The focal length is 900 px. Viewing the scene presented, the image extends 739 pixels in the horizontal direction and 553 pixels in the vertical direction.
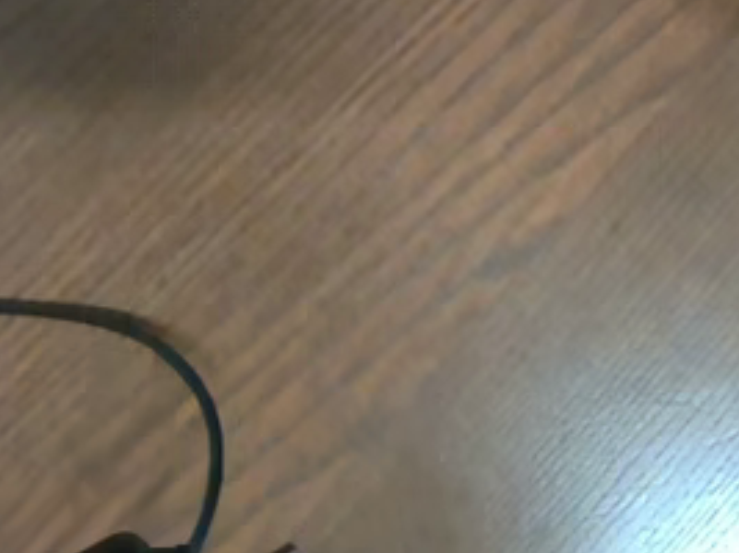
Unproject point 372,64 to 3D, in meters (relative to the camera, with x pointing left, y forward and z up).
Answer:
(-0.002, 0.350, 0.080)

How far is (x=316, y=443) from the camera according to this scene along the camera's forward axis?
0.349 m

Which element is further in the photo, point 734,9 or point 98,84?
point 98,84

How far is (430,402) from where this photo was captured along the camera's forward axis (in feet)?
1.131

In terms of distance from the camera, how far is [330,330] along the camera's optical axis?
350 millimetres

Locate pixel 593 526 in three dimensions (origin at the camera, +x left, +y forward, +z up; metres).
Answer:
(-0.086, 0.337, -0.097)

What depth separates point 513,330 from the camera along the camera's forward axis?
342 mm

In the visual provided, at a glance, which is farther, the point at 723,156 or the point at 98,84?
the point at 98,84

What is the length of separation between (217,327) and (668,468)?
0.179 m

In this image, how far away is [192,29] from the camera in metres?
0.357

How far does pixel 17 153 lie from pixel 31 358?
0.075 m

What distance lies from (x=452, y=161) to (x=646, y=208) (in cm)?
7.7

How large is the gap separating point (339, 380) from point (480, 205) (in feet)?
0.276

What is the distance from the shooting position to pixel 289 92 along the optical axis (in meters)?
0.353

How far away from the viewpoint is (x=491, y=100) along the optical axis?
344 millimetres

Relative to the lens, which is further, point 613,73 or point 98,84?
point 98,84

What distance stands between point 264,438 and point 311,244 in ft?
0.243

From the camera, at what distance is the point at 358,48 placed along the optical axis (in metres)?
0.350

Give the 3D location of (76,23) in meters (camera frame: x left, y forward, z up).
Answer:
(0.104, 0.362, 0.093)

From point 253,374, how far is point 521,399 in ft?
0.329

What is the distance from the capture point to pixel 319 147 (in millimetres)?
351
